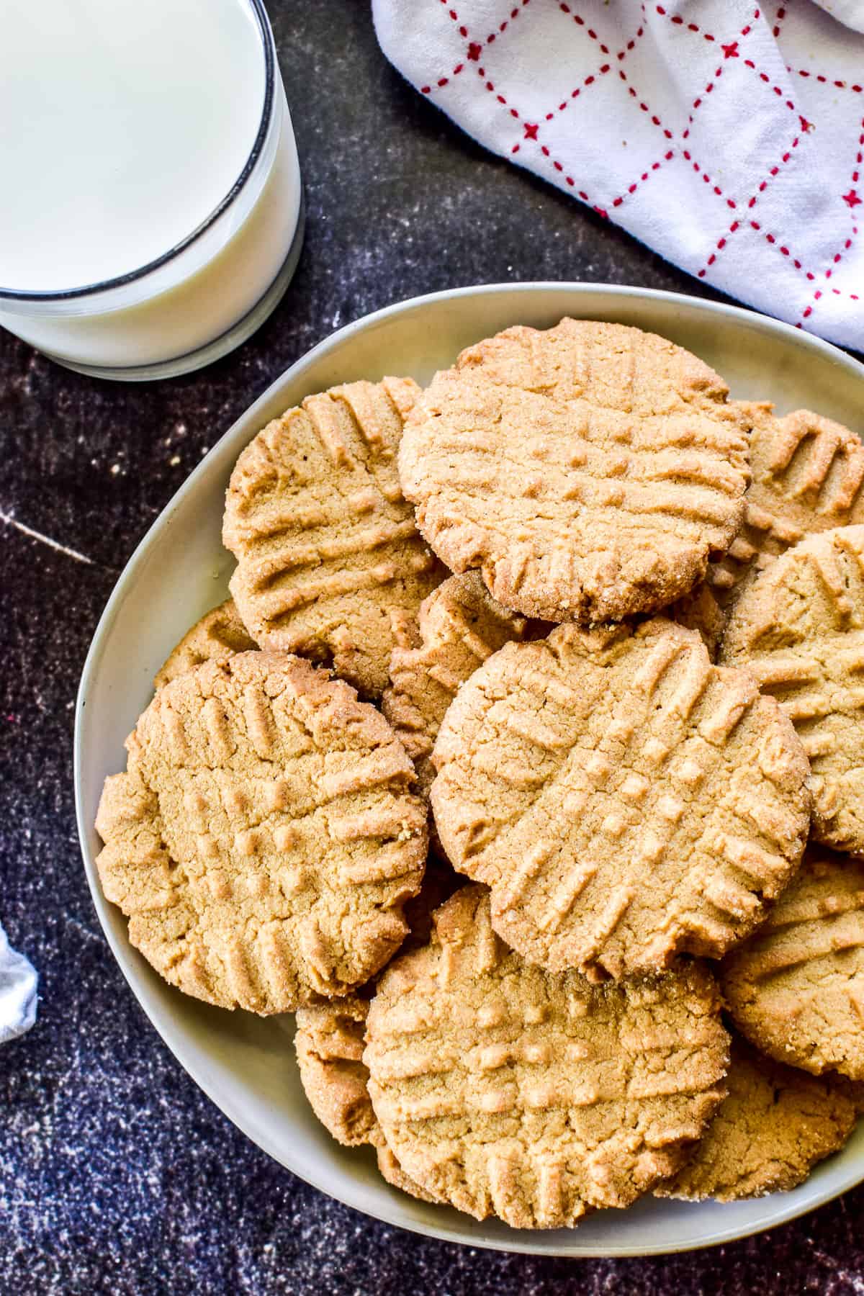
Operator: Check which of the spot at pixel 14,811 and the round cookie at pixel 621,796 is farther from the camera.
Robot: It's the spot at pixel 14,811.
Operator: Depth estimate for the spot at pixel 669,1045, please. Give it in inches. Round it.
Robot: I'd estimate 13 in.
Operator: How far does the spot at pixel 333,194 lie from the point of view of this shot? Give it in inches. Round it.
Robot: It's 16 in away.
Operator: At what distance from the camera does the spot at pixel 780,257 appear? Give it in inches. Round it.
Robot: I'd estimate 15 in.
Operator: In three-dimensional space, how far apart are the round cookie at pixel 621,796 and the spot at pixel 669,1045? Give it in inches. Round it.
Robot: 2 in
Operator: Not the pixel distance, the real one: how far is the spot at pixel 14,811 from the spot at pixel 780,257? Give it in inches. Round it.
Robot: Approximately 8 in.
